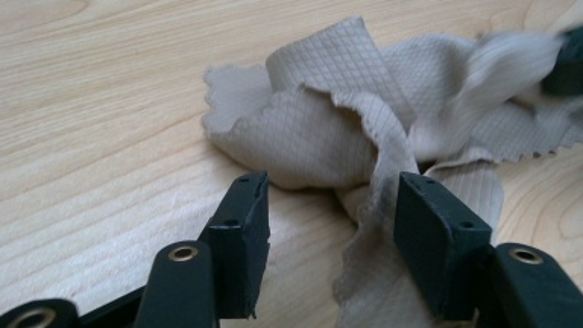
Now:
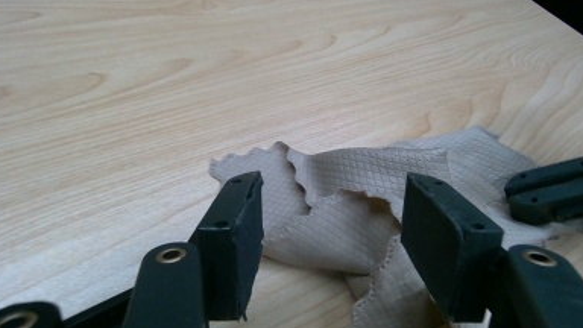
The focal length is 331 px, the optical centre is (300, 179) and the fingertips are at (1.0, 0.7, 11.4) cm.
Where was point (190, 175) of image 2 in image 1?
[182, 92]
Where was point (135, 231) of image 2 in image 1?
[123, 145]
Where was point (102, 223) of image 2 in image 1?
[89, 138]
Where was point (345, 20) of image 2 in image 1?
out of view
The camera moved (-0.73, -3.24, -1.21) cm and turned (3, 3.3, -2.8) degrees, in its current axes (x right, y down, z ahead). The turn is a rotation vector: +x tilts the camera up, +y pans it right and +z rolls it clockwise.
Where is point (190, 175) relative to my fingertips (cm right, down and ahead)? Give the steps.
In image 1: (182, 92)
Lens distortion: small
With the camera's turn undone = (182, 92) rotated by (-3, -3.3, 2.8) degrees = (166, 102)
Parallax in y = 102 - 175 = -73 px
Pixels from centre = 102 - 179 = -77 px
Depth = (focal length * move down - pixels from centre * move ahead) / parallax = (331 * (-3.24) - (-77) * (-1.21)) / (-73) = (-1072.44 - 93.17) / (-73) = -1165.61 / (-73) = 16.0 cm
Right of the camera = (x - centre x) * depth / focal length = (190 - 300) * 16.0 / 331 = -5.3 cm
Down from the camera = (y - centre y) * depth / focal length = (175 - 179) * 16.0 / 331 = -0.2 cm
Offset = (right, down, depth) - fingertips = (-5.3, -0.2, 16.0) - (1.0, 0.7, 11.4) = (-6.3, -0.9, 4.6) cm
Would the fingertips close on that exact spot? no
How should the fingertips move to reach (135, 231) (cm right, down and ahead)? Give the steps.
In image 1: (123, 145)
Lens distortion: small
With the camera's turn undone = (123, 145) rotated by (-3, -3.3, 2.8) degrees = (100, 152)
Parallax in y = 152 - 231 = -79 px
Pixels from centre = 152 - 179 = -27 px
Depth = (focal length * move down - pixels from centre * move ahead) / parallax = (331 * (-3.24) - (-27) * (-1.21)) / (-79) = (-1072.44 - 32.67) / (-79) = -1105.11 / (-79) = 14.0 cm
Right of the camera = (x - centre x) * depth / focal length = (135 - 300) * 14.0 / 331 = -7.0 cm
Down from the camera = (y - centre y) * depth / focal length = (231 - 179) * 14.0 / 331 = 2.2 cm
Offset = (right, down, depth) - fingertips = (-7.0, 2.2, 14.0) - (1.0, 0.7, 11.4) = (-8.0, 1.5, 2.6) cm
Would the fingertips close on that exact spot? no
